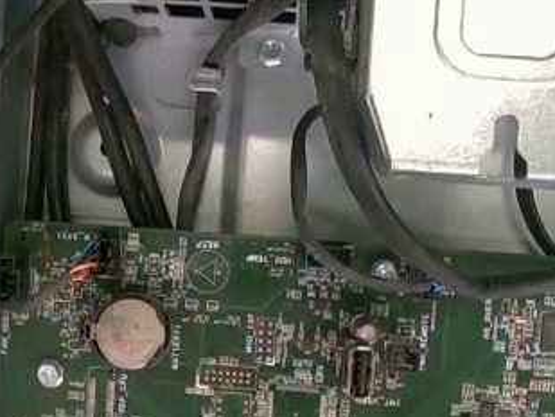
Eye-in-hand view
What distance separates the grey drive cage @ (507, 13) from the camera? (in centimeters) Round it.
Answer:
13
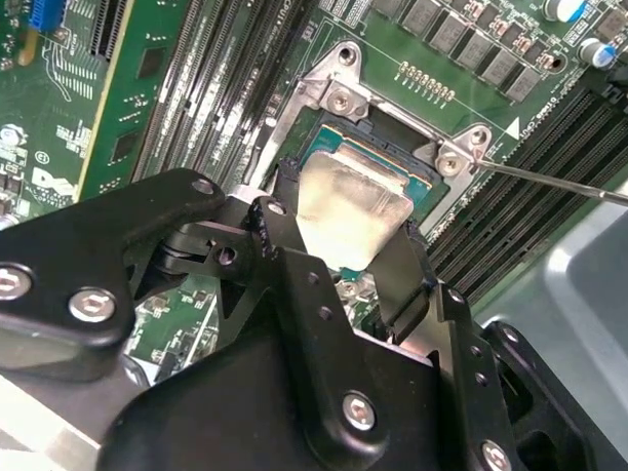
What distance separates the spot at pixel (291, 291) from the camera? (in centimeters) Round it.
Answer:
8
